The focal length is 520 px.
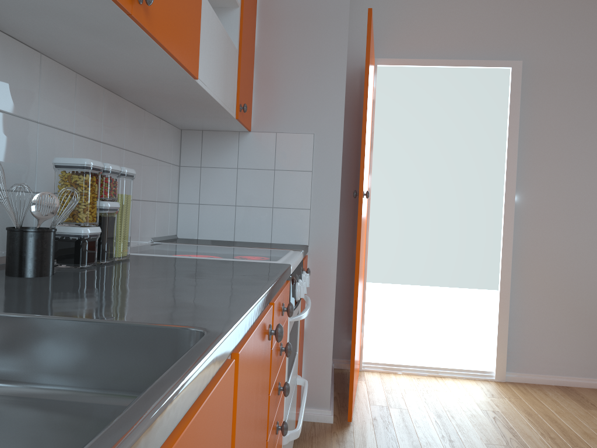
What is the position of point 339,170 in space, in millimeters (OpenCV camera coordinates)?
(275, -236, 2535)

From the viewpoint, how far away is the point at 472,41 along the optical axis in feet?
11.0

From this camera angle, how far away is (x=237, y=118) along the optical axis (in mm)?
2232

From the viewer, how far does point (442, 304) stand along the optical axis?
12846mm

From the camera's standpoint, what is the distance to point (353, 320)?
2518 mm

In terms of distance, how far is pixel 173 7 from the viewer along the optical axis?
1322 millimetres

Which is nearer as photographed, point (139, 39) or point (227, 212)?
point (139, 39)

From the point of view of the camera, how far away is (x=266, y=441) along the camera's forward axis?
3.83 ft

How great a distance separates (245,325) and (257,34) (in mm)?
2089

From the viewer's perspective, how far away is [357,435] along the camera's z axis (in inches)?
94.7

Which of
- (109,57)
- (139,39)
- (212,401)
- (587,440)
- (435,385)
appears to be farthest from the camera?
(435,385)

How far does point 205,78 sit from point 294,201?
0.98 meters

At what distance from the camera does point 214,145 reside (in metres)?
2.59

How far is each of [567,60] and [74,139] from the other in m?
3.09

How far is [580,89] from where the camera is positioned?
329cm

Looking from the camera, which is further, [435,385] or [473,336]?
[473,336]

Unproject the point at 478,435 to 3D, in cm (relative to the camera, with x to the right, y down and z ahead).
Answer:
(94, 104, 247)

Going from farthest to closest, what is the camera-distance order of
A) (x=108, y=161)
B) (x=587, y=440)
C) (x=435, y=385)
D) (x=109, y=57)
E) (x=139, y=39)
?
(x=435, y=385), (x=587, y=440), (x=108, y=161), (x=109, y=57), (x=139, y=39)

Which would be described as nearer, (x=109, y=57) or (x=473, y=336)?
(x=109, y=57)

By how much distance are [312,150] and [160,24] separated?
4.53 feet

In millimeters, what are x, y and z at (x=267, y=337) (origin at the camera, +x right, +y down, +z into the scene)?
(-31, 247, 1072)

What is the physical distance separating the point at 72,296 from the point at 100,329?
0.66 ft

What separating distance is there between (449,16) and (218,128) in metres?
1.86
